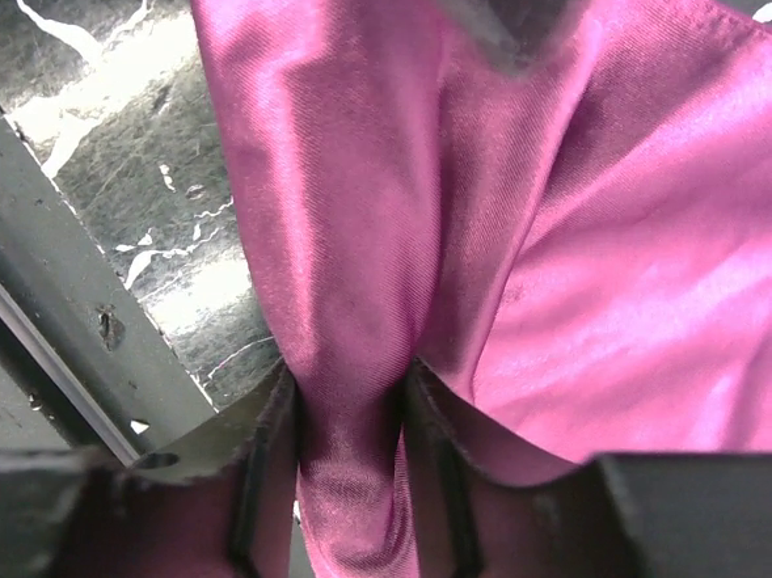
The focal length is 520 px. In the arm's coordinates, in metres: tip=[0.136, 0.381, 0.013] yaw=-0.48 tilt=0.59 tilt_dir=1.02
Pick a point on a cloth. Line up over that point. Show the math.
Cloth: pixel (549, 230)
Going straight down, the gripper lands at: (351, 364)
Gap right in the picture: about 0.053 m
Gap up in the picture: about 0.039 m
Picture right, in the arm's axes = (cos(yaw), sin(yaw)) = (cos(-0.48), sin(-0.48)) = (0.887, -0.462)
Picture up, in the arm's axes = (-sin(yaw), cos(yaw)) = (0.462, 0.887)
Move = gap right * picture right + gap up * picture up = 0.053 * (0.887, -0.462) + 0.039 * (0.462, 0.887) = (0.065, 0.010) m
New position = tip + move = (0.136, 0.381) + (0.065, 0.010) = (0.201, 0.391) m
Length of the move = sqrt(0.065^2 + 0.010^2) = 0.066 m
Lined up already (within 0.02 m)? 0.066 >= 0.02, so no
